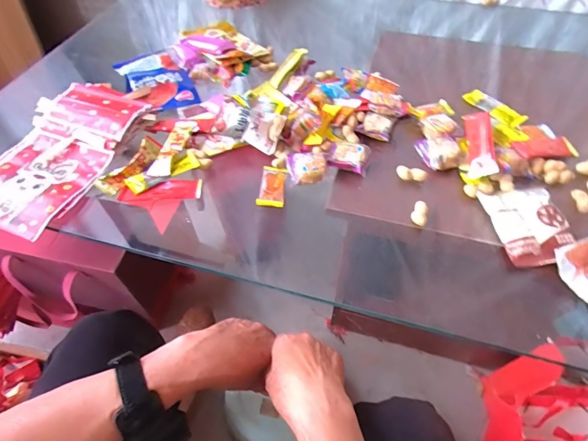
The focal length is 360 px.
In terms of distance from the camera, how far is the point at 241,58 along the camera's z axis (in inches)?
26.53

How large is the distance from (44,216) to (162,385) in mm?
333

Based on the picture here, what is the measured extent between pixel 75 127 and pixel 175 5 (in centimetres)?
66.0

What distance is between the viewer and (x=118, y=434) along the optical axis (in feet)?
1.01

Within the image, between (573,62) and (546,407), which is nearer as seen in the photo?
(546,407)

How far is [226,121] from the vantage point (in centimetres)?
53.8

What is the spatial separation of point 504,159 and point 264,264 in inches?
26.54

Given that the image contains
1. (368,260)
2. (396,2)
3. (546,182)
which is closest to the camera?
(546,182)

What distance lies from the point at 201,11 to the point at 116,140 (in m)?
0.69

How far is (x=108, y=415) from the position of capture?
0.30 metres

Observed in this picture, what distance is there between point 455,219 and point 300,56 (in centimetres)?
38.9

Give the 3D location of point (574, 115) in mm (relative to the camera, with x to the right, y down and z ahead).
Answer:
(722, -271, 940)

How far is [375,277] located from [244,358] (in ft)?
1.61

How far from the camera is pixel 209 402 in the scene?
0.77 meters

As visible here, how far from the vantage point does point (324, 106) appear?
0.57m

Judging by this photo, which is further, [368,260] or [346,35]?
[346,35]

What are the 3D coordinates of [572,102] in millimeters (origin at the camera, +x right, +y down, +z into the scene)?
(702, -297, 921)

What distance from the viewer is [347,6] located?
0.90m

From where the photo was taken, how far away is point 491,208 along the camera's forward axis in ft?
1.48

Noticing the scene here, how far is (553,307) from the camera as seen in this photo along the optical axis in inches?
28.96

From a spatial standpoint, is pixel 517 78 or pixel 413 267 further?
pixel 517 78

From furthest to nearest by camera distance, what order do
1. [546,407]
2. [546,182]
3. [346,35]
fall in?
[346,35] → [546,407] → [546,182]

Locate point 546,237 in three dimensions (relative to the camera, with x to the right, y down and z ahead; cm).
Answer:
(29.2, 2.0, 42.1)
